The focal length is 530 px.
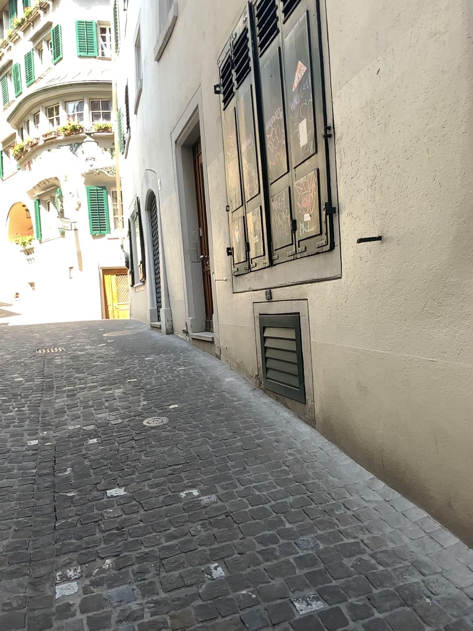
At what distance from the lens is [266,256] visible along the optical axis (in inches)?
161

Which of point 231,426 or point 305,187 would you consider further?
point 231,426

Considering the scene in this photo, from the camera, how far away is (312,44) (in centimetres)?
309

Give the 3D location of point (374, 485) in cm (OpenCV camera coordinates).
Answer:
(70, 88, 269)

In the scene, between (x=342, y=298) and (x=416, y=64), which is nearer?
(x=416, y=64)

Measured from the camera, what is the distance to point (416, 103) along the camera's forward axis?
7.14ft

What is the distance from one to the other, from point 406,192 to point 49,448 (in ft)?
8.96

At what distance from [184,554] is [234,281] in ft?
10.0

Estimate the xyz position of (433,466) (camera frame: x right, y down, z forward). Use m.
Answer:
(0.86, 0.67, 2.31)

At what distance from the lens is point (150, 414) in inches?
160

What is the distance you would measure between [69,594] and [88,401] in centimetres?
259

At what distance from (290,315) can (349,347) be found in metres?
0.90

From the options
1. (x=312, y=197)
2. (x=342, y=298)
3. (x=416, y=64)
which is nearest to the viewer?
(x=416, y=64)

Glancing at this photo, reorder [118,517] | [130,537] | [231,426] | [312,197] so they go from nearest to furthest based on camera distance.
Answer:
[130,537], [118,517], [312,197], [231,426]

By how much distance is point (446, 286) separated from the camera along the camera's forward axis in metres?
2.12

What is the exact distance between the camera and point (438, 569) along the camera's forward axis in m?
2.03

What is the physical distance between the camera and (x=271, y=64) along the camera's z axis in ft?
12.5

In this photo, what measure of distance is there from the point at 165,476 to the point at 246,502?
588mm

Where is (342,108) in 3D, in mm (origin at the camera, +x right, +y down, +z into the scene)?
(555, -1083, 2779)

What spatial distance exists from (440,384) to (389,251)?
66 centimetres

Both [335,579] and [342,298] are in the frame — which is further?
[342,298]

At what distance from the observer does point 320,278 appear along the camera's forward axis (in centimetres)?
326

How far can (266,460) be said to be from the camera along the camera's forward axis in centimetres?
308
